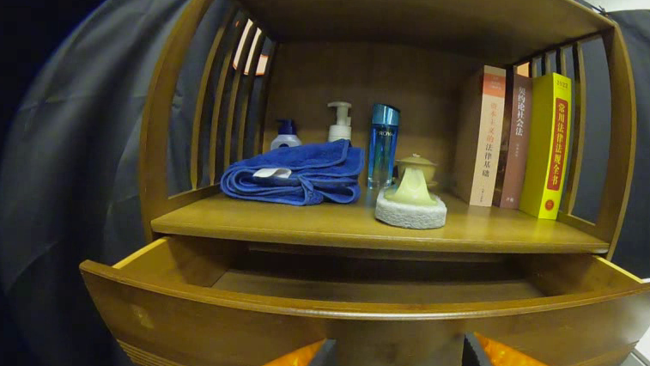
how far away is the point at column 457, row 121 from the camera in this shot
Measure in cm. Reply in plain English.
The point at column 457, row 121 has a depth from the camera of 55.2 cm.
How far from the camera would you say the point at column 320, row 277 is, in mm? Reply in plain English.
The camera sees the point at column 320, row 277 at a depth of 390 mm.
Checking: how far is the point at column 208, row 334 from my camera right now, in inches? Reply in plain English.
The range from the camera to the point at column 208, row 334 is 5.4 in.
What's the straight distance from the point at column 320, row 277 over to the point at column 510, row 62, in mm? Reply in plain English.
The distance from the point at column 320, row 277 to the point at column 510, row 62 is 658 mm.
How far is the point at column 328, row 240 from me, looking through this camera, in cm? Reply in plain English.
Relative to the camera, the point at column 328, row 240 sits at a depth of 24.2 cm.
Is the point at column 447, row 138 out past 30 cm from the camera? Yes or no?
Yes.
